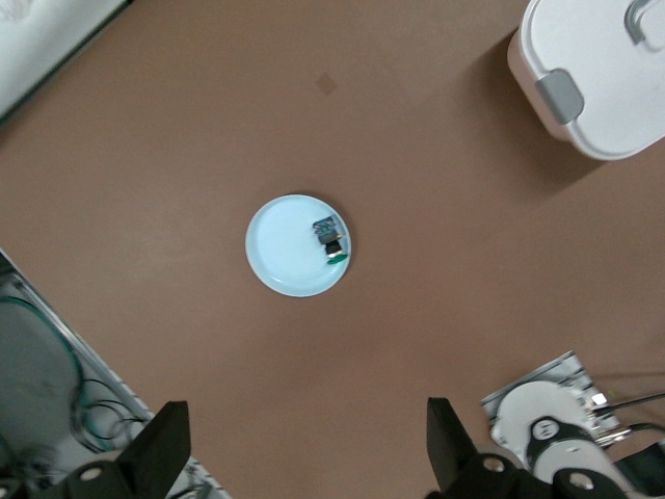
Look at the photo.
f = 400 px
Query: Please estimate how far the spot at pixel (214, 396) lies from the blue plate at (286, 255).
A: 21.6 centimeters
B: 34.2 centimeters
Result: B
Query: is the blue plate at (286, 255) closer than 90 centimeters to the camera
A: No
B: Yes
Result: B
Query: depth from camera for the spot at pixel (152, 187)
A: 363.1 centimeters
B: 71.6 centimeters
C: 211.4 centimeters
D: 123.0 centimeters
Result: B
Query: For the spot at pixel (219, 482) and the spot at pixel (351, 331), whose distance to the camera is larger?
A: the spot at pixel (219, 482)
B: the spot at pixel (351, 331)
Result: A
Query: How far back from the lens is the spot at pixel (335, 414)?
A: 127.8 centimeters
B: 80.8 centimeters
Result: B
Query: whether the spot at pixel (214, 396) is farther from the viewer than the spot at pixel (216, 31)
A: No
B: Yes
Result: B
